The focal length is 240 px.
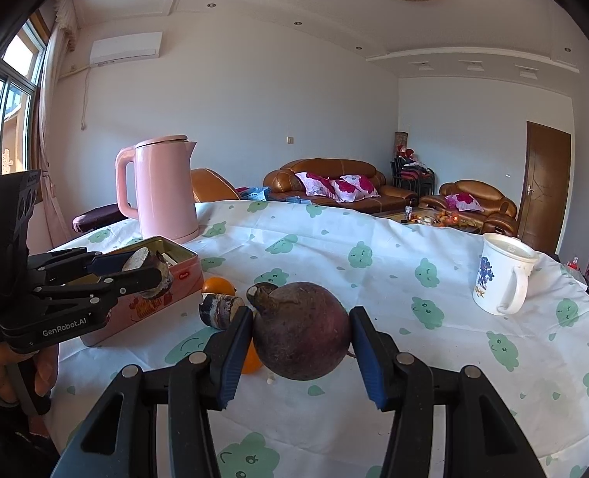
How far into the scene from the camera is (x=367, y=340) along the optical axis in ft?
0.267

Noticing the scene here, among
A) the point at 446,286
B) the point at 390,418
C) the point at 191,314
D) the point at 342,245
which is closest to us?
the point at 390,418

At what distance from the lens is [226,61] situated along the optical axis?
213.2 cm

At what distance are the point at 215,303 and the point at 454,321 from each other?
0.280 meters

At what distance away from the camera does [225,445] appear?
0.113 metres

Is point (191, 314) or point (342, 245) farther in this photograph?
point (342, 245)

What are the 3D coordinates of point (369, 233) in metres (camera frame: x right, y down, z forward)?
(0.138, -0.011, 0.424)

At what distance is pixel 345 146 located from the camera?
11.370 ft

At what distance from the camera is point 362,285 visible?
0.320 m

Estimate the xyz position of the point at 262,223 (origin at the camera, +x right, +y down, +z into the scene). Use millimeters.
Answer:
(-67, -33, 498)

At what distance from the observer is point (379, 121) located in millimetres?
3757

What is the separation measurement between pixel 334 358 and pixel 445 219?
6.838 ft

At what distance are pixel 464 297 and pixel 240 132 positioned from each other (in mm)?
2763

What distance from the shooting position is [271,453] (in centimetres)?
11.1

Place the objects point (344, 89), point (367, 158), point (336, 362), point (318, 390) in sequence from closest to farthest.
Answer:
point (336, 362) < point (318, 390) < point (344, 89) < point (367, 158)

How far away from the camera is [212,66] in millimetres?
2069

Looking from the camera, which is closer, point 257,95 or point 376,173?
point 257,95

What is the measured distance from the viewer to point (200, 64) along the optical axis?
198.0 centimetres

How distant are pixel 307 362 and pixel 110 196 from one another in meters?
2.654

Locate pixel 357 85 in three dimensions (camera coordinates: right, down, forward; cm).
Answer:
(103.1, -256.7, 328.0)

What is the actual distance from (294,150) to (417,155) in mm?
2512

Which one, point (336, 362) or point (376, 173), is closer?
point (336, 362)

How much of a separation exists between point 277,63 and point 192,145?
2.898 m
